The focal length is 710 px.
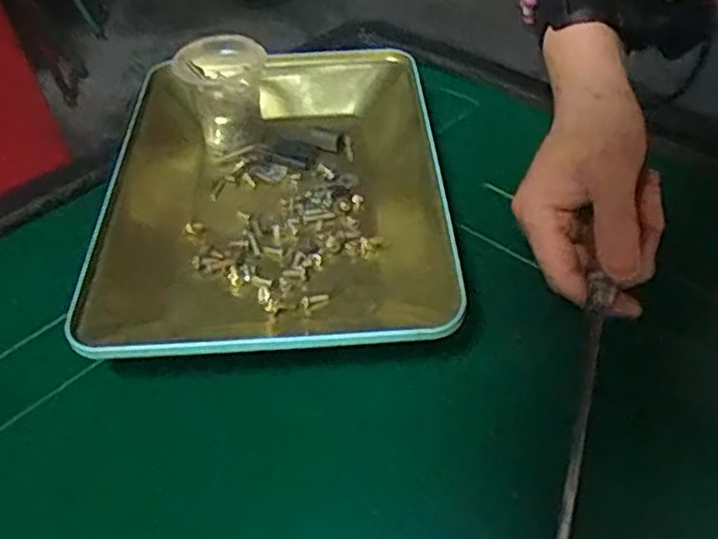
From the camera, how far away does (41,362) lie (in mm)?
400

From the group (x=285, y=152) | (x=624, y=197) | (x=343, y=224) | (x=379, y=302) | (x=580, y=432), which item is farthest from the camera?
(x=285, y=152)

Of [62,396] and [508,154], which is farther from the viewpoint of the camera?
[508,154]

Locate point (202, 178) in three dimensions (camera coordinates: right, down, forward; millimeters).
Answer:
(-113, -65, 509)

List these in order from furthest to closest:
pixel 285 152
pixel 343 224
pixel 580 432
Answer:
pixel 285 152, pixel 343 224, pixel 580 432

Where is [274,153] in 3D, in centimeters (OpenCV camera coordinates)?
(-6.2, -8.5, 51.9)

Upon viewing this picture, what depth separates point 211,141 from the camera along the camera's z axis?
0.526 metres

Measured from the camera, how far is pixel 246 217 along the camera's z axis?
47.2 centimetres

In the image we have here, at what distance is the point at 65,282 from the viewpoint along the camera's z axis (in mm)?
543

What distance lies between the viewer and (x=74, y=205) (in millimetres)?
516

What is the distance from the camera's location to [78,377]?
1.270ft

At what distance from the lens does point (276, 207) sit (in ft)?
1.572

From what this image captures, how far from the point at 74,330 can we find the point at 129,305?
0.038 m

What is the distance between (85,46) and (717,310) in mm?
2081

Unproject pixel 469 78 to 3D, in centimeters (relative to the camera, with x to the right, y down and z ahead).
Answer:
(8.9, -15.4, 57.3)

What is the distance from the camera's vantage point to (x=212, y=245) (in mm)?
445

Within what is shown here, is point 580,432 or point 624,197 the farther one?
point 624,197

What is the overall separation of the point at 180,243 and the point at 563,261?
0.240 metres

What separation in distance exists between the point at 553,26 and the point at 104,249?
0.988 feet

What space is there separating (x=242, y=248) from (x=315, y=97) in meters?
0.175

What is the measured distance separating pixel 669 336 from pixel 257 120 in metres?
0.314

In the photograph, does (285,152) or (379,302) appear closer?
(379,302)

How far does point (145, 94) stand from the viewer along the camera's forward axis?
531mm
